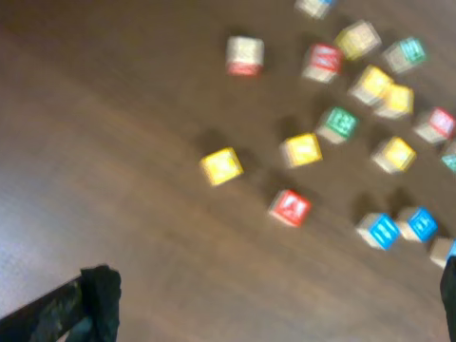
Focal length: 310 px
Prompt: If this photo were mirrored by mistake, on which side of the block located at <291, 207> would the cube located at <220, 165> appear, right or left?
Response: Right.

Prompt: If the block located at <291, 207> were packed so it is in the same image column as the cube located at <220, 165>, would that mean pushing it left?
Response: Yes.

